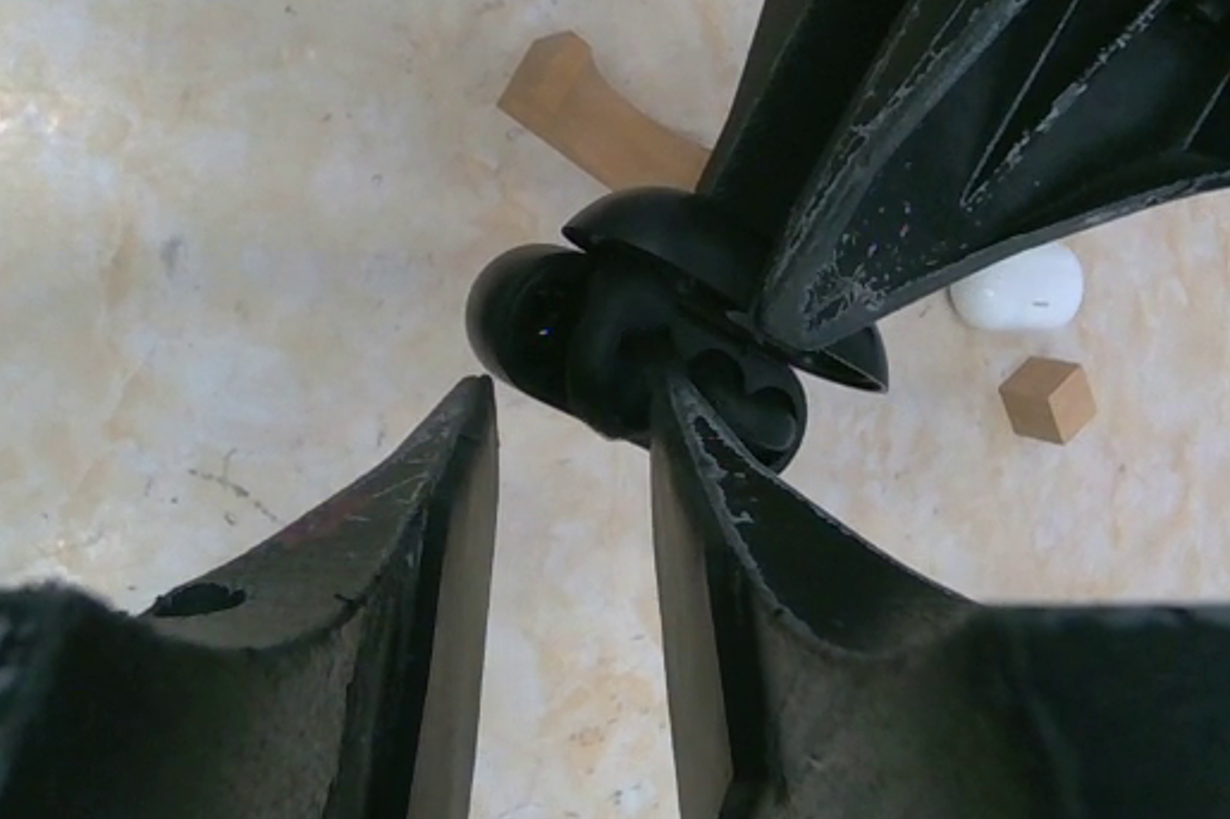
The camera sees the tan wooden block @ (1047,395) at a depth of 42.5 centimetres.
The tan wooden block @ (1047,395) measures 3.9 centimetres across.
